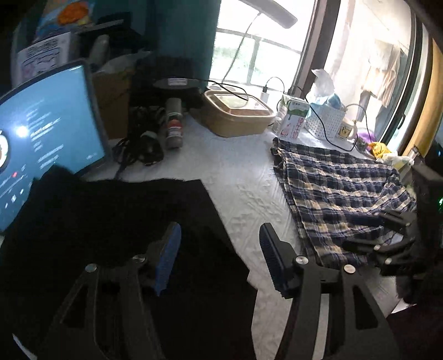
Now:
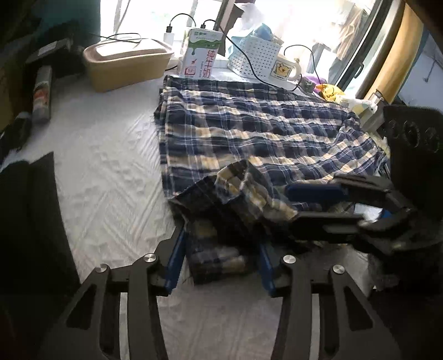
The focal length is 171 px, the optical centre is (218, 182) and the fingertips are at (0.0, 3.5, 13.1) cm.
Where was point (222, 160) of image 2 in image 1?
[321, 205]
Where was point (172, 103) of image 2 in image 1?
[289, 163]
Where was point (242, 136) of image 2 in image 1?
[328, 191]
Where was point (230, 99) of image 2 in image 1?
[317, 162]
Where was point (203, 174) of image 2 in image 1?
[313, 211]
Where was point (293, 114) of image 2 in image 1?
[354, 175]
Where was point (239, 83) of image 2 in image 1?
[321, 149]
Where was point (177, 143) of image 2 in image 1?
[296, 191]
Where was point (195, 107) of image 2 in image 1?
[300, 167]
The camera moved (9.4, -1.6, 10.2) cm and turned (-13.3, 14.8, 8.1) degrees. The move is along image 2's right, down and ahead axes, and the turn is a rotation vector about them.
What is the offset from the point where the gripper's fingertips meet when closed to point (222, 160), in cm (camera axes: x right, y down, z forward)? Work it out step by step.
Same point in image 1: (321, 205)
Lens distortion: too large to triangulate
Depth by eye ~ 16.9 cm
Right of the camera = (x - centre x) * depth / focal length = (222 - 218) * 16.9 / 171 = 0.4 cm
Down from the camera = (y - centre y) * depth / focal length = (160 - 182) * 16.9 / 171 = -2.2 cm
From the fingertips = (right, down, depth) - fingertips = (0.4, -2.2, 16.9) - (0.0, 3.5, 13.1) = (0.4, -5.7, 3.8) cm
Between the fingers? no
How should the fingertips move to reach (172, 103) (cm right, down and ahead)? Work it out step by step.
Same point in image 1: (289, 163)
Lens distortion: too large to triangulate
Depth by eye ~ 18.4 cm
Right of the camera ~ -5.5 cm
Down from the camera ~ -9.5 cm
From the fingertips = (right, down, depth) - fingertips = (-5.5, -9.5, 18.4) - (0.0, 3.5, 13.1) = (-5.5, -13.0, 5.3) cm
Between the fingers? no
